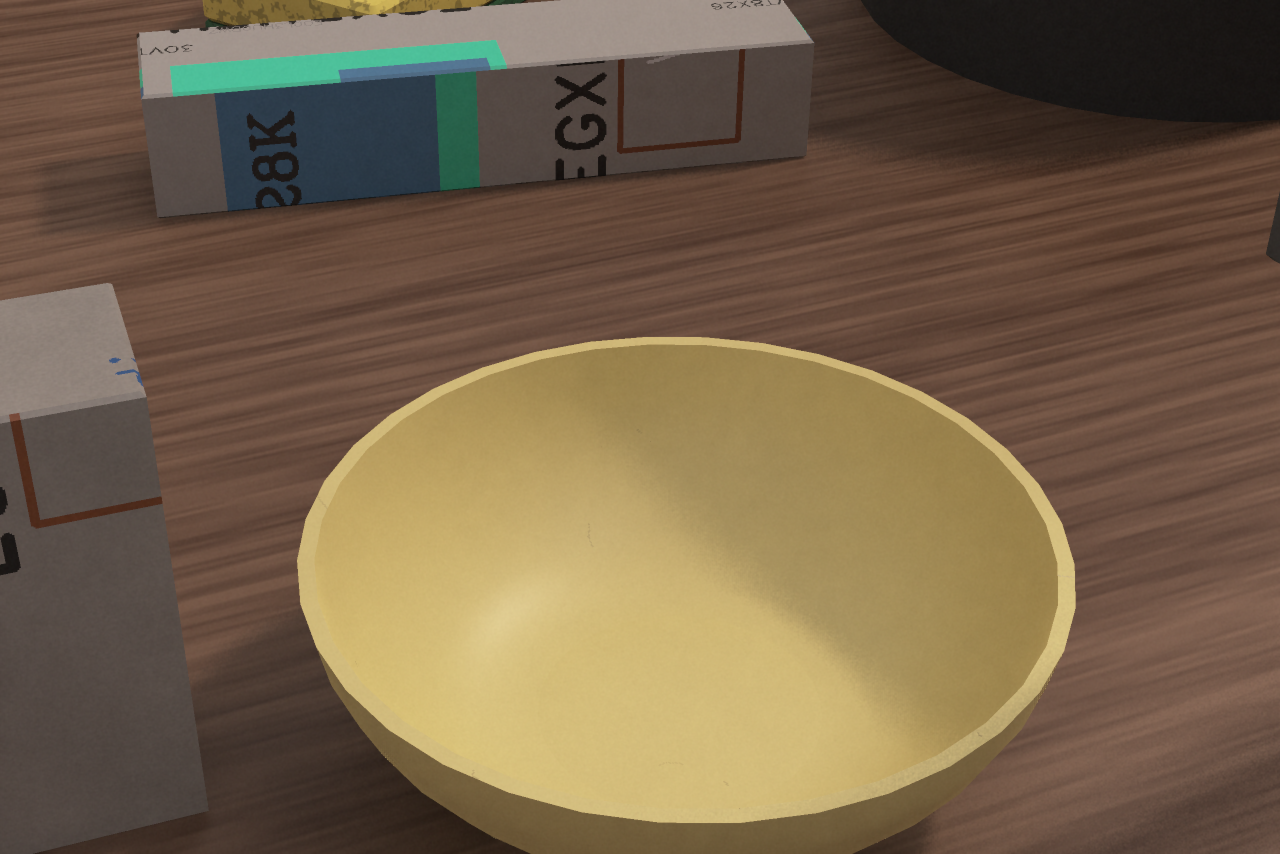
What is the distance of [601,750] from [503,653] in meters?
0.03

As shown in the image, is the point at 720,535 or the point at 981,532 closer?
the point at 981,532

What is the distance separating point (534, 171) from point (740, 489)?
0.576ft

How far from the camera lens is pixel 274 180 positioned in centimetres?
54.4

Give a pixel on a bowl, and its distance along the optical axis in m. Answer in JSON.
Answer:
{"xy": [685, 598], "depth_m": 0.407}

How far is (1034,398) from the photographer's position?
478 mm

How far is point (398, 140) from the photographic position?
546 mm

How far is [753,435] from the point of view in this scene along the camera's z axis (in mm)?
416

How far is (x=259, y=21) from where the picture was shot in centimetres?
62.5

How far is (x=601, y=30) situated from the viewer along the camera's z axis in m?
0.56

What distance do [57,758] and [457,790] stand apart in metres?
0.08

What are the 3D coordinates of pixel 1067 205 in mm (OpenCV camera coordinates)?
(120, -62, 558)

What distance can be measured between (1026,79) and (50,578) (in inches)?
15.11

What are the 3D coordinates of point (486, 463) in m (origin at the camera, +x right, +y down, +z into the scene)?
(-0.031, 0.007, 0.405)

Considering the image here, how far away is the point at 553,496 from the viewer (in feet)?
1.35

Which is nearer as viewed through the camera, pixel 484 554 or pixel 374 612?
pixel 374 612

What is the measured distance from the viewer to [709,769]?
367 mm
